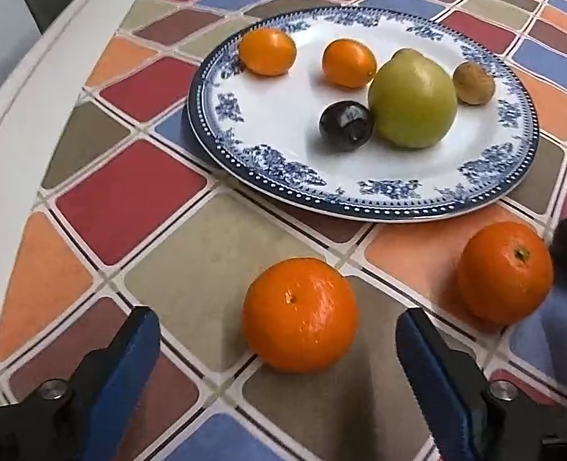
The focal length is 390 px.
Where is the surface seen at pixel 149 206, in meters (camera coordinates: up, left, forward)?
(0.012, 0.069, 0.192)

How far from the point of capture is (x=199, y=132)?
19.9cm

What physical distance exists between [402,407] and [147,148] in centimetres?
19.1

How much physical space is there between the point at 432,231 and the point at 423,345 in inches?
3.48

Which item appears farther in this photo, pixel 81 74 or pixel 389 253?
pixel 81 74

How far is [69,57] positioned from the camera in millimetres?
308

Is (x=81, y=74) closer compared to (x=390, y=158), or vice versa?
(x=390, y=158)

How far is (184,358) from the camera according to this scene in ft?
0.477

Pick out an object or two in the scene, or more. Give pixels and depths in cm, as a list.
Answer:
- green fruit (412, 105): 17.3 cm
- blue-rimmed plate (257, 155): 19.1 cm

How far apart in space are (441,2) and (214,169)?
0.304m

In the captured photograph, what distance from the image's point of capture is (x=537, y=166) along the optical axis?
19.0 centimetres

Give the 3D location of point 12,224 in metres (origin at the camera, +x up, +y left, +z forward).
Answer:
(0.001, 0.162, 0.191)

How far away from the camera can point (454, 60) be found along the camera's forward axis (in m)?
0.242

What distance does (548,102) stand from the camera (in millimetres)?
224

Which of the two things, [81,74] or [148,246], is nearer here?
[148,246]

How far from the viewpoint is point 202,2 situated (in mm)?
349

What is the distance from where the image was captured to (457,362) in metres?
0.083

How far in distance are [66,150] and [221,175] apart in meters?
0.116
